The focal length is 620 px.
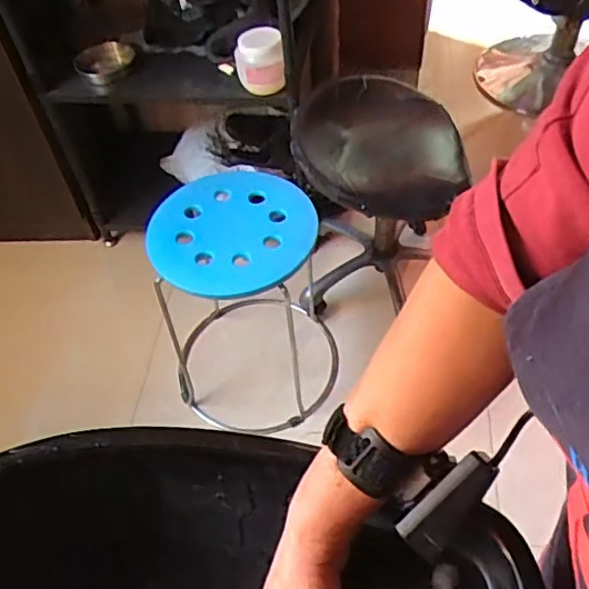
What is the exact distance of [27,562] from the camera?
0.49 meters

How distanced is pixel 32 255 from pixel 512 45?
5.903 feet

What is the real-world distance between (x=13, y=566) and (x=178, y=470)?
150mm

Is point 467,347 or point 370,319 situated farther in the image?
point 370,319

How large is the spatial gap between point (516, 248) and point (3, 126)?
155.0 cm

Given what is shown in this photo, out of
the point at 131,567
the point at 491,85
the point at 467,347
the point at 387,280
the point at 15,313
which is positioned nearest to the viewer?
the point at 467,347

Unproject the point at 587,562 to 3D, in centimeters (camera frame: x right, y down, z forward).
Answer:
(10.6, 9.7, 22.4)

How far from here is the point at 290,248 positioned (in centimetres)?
111.6

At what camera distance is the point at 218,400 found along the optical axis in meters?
1.42

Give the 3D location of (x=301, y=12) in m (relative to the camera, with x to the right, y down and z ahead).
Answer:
(0.017, -0.677, 1.484)

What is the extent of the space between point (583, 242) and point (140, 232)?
1634mm

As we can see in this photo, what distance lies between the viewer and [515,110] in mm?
2160

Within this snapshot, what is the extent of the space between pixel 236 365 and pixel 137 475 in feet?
3.19

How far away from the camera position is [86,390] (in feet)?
5.73

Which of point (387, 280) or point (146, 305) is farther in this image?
point (146, 305)

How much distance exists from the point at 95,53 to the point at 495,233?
54.92 inches

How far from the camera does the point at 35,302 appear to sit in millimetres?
1692

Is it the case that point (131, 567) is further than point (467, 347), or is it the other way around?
point (131, 567)

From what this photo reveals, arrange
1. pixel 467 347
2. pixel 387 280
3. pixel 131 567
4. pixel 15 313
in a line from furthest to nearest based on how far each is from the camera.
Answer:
pixel 15 313 → pixel 387 280 → pixel 131 567 → pixel 467 347

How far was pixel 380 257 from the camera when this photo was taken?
4.961ft

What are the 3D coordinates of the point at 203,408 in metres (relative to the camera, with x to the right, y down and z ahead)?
(-0.208, 0.261, 1.416)

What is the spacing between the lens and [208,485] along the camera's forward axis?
1.649 ft

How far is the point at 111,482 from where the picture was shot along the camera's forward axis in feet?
1.63
